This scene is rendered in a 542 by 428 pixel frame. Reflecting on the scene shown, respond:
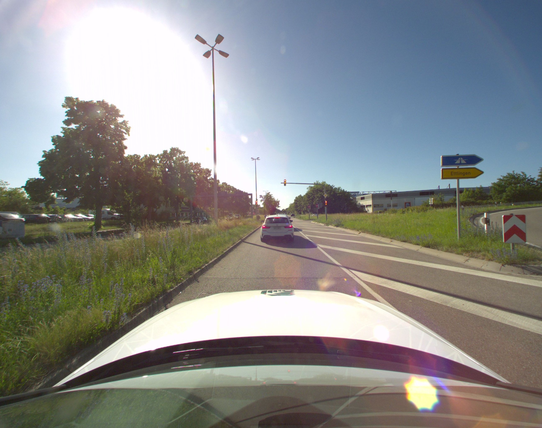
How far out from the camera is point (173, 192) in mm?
36209

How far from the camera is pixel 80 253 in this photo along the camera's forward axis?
4.53 meters

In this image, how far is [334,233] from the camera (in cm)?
1528

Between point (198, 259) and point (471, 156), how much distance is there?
33.6 feet

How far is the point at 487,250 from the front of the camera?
597 cm

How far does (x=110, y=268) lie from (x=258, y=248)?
221 inches

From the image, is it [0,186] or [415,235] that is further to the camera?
[0,186]

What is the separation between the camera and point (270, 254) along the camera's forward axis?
7.68 metres

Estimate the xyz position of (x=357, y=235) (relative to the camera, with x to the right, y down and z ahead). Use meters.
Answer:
(5.58, 1.48, 13.60)

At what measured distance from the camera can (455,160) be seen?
7568mm

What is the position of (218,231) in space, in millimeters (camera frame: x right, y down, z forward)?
(-3493, 1139, 12616)

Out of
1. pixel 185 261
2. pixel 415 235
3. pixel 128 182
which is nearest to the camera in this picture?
pixel 185 261

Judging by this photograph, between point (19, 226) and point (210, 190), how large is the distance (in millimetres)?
47732

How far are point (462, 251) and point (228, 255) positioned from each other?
7907 mm

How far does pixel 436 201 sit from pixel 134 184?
69.5 metres

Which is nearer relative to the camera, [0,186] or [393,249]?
[393,249]

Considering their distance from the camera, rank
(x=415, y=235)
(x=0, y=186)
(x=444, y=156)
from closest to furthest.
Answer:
1. (x=444, y=156)
2. (x=415, y=235)
3. (x=0, y=186)

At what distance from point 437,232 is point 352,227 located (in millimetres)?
7380

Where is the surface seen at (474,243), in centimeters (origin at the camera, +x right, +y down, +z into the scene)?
(679, 104, 689)

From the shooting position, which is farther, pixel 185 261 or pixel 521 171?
pixel 521 171

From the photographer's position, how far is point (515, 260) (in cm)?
522

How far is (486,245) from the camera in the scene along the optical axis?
6.17 m

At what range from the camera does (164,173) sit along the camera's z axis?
122ft
